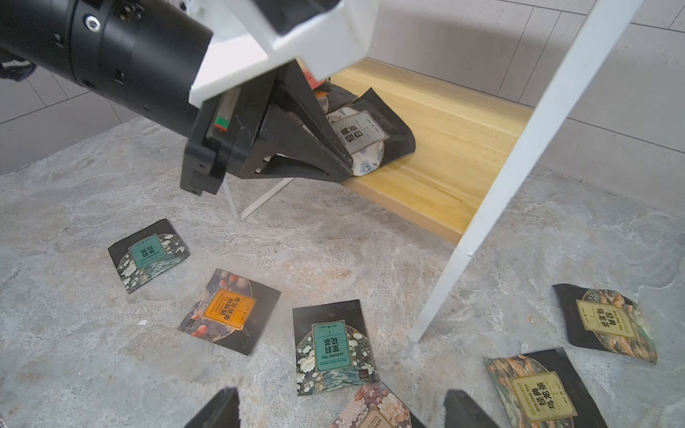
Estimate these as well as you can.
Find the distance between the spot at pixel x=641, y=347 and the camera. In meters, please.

about 0.295 m

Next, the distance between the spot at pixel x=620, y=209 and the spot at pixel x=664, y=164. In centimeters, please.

about 8.0 cm

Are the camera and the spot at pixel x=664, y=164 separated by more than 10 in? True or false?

true

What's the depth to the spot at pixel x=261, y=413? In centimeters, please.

about 25.1 cm

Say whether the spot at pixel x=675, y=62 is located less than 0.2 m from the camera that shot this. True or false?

false

